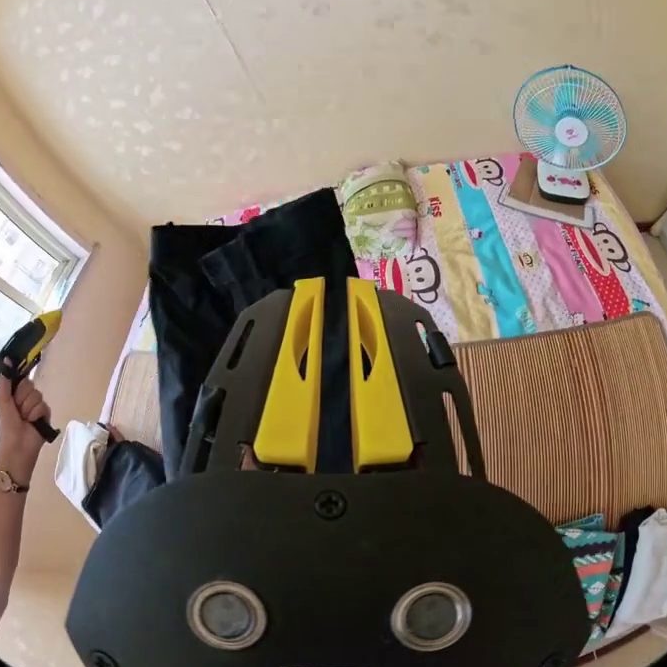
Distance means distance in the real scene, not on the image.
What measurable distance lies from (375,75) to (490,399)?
94.5cm

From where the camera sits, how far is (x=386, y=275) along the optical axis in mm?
764

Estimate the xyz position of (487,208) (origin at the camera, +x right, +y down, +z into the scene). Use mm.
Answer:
(475, -364, 718)

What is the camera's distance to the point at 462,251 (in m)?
0.700

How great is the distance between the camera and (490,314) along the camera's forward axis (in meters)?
0.612

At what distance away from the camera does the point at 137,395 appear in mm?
911

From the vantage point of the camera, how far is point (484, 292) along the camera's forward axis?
637 millimetres

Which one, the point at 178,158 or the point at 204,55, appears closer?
the point at 204,55

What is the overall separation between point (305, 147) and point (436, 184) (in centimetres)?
49.2

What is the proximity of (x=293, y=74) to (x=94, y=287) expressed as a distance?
1437mm

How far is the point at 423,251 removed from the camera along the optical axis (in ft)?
2.449

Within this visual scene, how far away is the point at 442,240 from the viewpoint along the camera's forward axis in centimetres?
73.6

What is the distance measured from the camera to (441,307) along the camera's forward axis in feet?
2.190

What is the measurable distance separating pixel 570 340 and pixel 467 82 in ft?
2.612

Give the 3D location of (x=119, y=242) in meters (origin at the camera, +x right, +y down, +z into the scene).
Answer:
(-1.260, -0.488, 1.286)

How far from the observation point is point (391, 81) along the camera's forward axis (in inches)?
24.37

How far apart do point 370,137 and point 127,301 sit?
154.5 centimetres

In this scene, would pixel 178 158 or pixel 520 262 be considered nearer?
pixel 520 262

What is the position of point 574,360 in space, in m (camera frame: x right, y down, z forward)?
(0.532, 0.080, 0.489)

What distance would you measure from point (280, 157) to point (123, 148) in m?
0.767

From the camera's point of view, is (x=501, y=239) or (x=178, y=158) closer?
(x=501, y=239)
